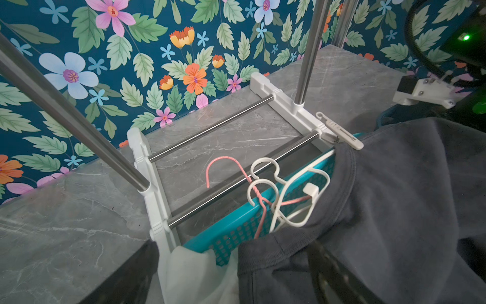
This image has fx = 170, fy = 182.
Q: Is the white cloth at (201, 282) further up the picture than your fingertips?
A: No.
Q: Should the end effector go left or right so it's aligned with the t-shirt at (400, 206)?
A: The answer is right.
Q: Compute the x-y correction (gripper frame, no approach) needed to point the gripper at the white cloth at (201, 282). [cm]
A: It's 3.6 cm to the left and 11.1 cm down.
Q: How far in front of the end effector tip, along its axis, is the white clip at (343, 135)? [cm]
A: Around 16.6 cm to go.
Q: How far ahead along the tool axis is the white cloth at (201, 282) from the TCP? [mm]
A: The white cloth at (201, 282): 42 mm.
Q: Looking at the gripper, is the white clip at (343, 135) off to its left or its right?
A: Right!
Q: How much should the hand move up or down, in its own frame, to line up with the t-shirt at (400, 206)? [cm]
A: In the end effector's frame, the vertical correction needed to align with the t-shirt at (400, 206) is 3.3 cm down.
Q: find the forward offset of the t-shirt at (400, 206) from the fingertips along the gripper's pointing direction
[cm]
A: Around 6.7 cm to go.
